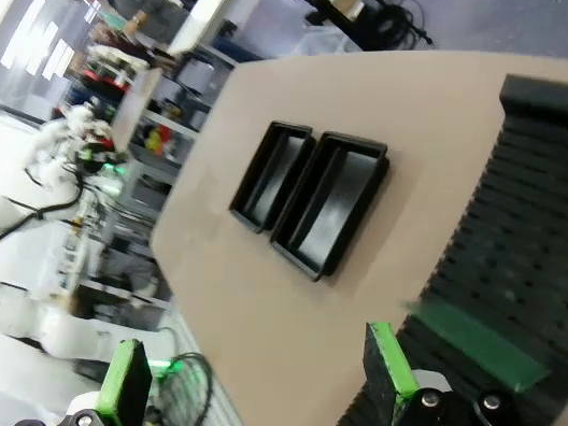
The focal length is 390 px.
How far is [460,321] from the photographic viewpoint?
1.032ft

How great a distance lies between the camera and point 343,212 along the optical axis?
521 mm

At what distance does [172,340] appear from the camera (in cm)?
106.2

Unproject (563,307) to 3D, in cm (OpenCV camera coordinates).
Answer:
(22.4, 7.1, 24.9)

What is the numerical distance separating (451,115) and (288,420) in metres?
0.432

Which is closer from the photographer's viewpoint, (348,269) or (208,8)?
(348,269)

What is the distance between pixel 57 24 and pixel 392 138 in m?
6.342

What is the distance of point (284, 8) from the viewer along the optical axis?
11.511 feet

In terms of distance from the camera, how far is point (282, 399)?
47.7 cm

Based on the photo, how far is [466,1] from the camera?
5.624 ft

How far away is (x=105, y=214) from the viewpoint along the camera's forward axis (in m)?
2.576

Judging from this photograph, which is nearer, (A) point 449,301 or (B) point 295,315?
(A) point 449,301

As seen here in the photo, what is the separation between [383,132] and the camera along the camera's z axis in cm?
51.8

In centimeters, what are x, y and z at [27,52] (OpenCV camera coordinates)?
(-356.7, -232.3, 431.3)

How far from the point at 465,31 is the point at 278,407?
6.250ft

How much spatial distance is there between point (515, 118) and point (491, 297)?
0.177 m

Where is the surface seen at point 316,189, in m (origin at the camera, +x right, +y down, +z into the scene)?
(0.049, -0.035, 0.579)

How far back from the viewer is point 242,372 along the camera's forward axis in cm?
56.2

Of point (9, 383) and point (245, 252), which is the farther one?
point (9, 383)

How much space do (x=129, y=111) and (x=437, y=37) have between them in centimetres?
208.0

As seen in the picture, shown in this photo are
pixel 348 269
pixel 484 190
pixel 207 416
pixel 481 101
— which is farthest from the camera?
pixel 207 416

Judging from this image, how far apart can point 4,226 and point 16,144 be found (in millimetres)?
3350

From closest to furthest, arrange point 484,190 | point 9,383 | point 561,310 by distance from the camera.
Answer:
point 561,310 < point 484,190 < point 9,383
